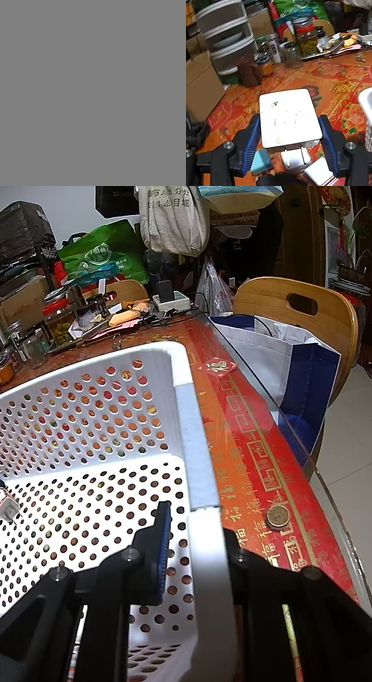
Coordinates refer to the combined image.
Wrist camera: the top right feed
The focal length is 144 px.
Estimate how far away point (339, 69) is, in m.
0.533
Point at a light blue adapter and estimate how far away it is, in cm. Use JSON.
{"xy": [260, 162], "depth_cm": 24.3}
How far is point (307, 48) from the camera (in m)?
0.667
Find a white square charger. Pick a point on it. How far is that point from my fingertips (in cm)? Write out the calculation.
Where the fingertips would meet: pixel (289, 117), depth ≈ 13.1 cm
White square charger: pixel (288, 118), depth ≈ 10.9 cm
Ahead = object depth - fingertip depth = 10.9 - 13.1 = -2.2 cm
Right of the fingertips ≈ 0.0 cm
Down from the fingertips ≈ -0.5 cm
Distance = sqrt(ahead^2 + right^2 + down^2) = sqrt((-2.2)^2 + 0.0^2 + (-0.5)^2) = 2.3 cm
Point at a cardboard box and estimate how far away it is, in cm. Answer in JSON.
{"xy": [193, 85], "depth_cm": 42.5}
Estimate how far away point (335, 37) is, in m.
0.726
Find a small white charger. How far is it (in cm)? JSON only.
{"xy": [293, 158], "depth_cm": 23.2}
